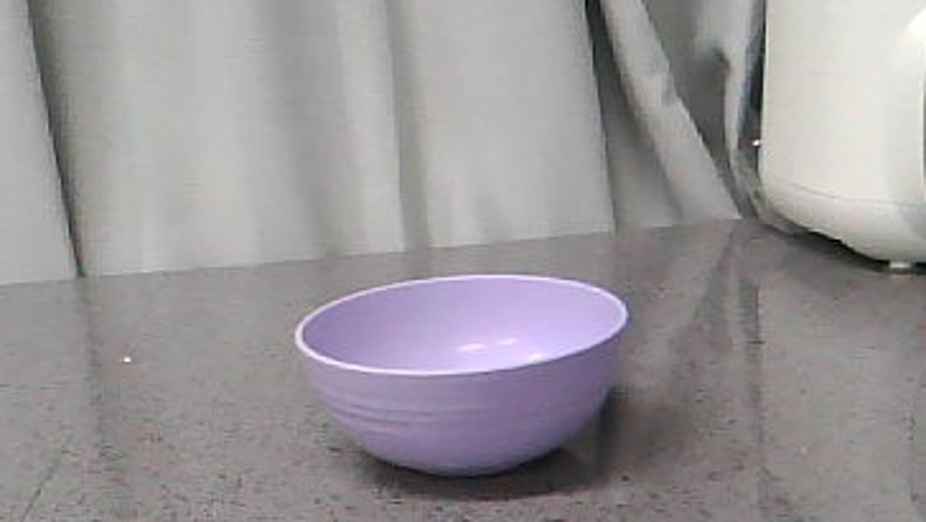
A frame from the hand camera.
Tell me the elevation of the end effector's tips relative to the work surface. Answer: 14.1 centimeters
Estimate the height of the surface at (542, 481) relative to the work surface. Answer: 0.0 centimeters
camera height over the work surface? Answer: 20.7 centimeters
